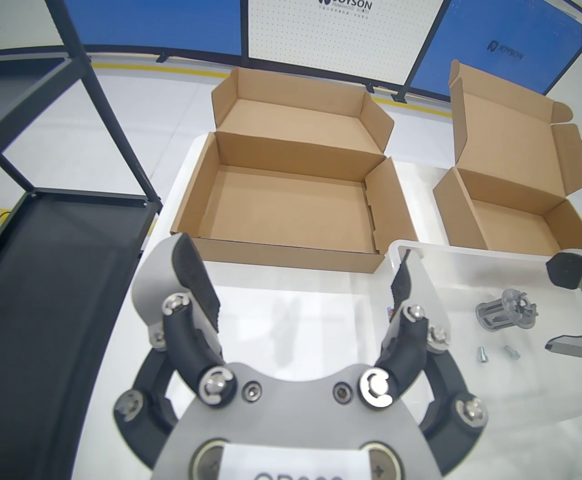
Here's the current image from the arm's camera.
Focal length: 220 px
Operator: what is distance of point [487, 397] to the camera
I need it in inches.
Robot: approx. 10.4 in
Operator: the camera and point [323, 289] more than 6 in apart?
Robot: yes
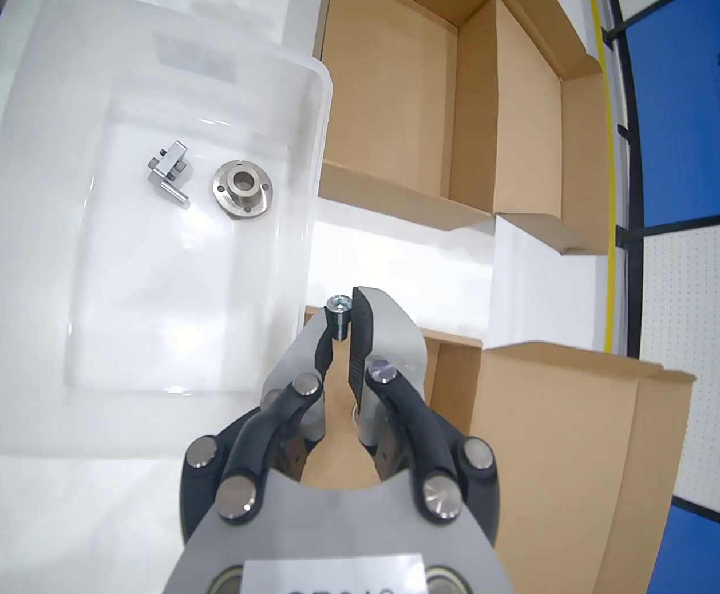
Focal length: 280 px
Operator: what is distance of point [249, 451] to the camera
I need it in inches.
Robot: approx. 2.6 in
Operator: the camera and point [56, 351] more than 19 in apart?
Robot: no
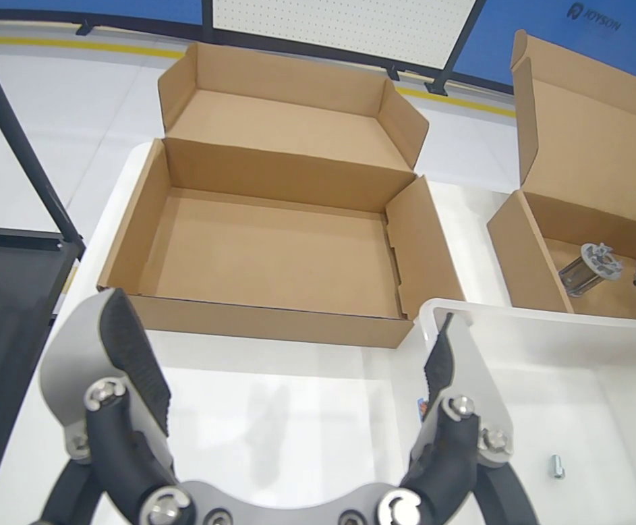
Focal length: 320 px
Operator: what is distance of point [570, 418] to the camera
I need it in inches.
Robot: approx. 13.7 in
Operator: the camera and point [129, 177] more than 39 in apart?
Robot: no
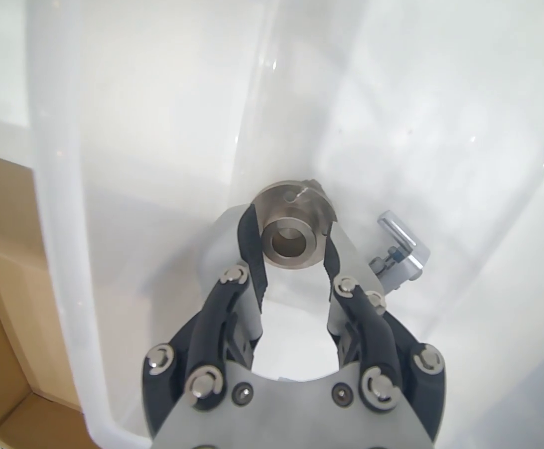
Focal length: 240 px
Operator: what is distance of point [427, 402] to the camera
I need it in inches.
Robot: approx. 2.3 in
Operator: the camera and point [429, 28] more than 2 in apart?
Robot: yes
